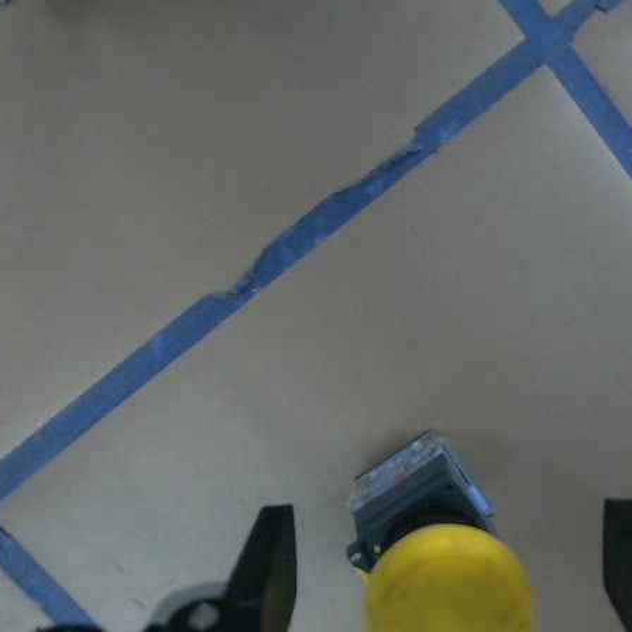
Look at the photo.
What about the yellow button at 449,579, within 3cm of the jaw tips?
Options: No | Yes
Yes
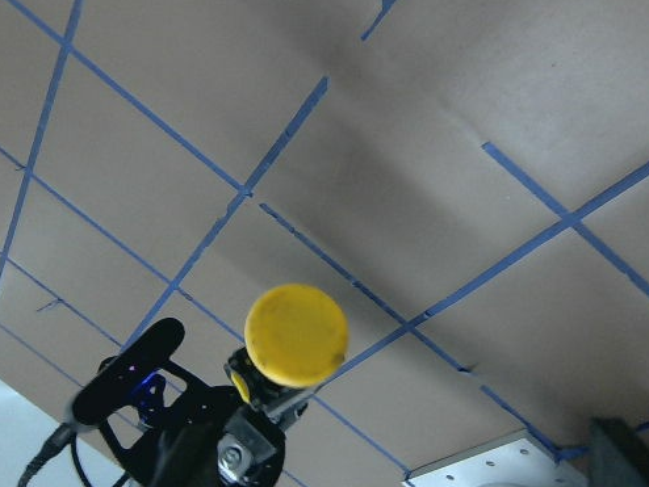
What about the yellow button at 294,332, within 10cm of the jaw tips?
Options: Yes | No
No
